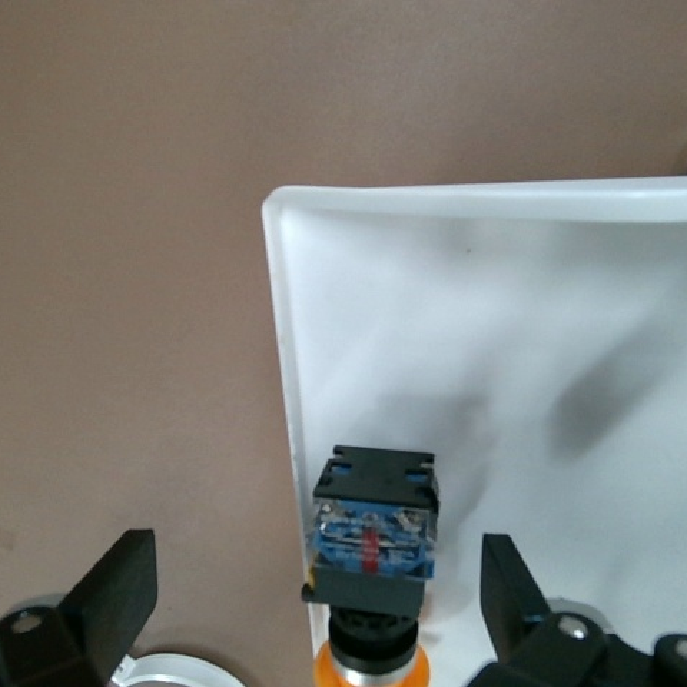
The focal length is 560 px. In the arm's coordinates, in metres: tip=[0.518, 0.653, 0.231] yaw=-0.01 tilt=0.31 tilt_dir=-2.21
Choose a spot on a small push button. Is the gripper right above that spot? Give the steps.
Small push button: at (372, 537)
Going straight down, the gripper lands at: (326, 538)
Offset right in the image ≈ 0.014 m
Offset up in the image ≈ 0.001 m
Image right, in the arm's axes = (cos(yaw), sin(yaw)) = (cos(-0.01), sin(-0.01)) = (1.000, -0.010)
Image up, in the arm's axes = (-sin(yaw), cos(yaw)) = (0.010, 1.000)
Move = offset right × image right + offset up × image up = 0.014 × (1.000, -0.010) + 0.001 × (0.010, 1.000) = (0.014, 0.001) m
New position = tip + move = (0.518, 0.653) + (0.014, 0.001) = (0.532, 0.654) m
Distance to move = √(0.014² + 0.001²) = 0.014 m
Lined up (within 0.02 m)? 0.014 < 0.02, so yes
